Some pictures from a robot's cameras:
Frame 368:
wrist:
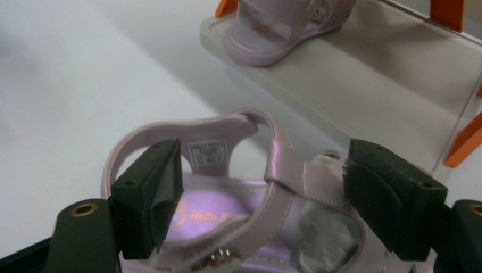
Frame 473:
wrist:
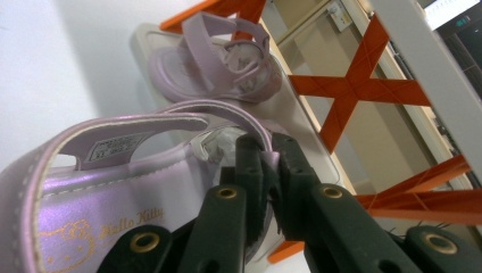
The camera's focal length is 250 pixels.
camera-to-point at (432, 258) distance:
2.0 inches
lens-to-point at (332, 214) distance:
2.5 inches
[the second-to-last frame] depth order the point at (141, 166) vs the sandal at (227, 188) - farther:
the sandal at (227, 188)
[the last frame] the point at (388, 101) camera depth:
12.9 inches
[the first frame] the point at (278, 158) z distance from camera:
3.5 inches
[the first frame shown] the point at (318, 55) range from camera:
9.4 inches
